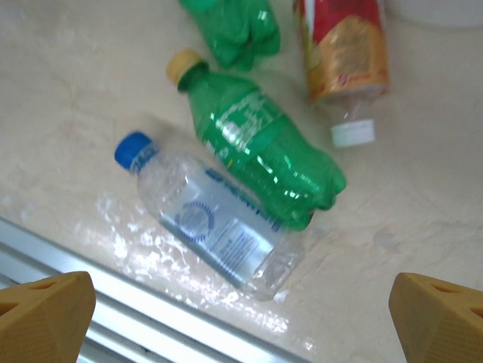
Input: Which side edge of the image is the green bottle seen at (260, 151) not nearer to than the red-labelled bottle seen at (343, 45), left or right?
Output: Right.
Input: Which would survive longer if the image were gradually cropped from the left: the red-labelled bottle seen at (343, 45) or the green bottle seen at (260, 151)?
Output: The red-labelled bottle.
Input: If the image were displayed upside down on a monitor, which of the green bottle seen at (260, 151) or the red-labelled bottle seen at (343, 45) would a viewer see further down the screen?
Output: The red-labelled bottle.
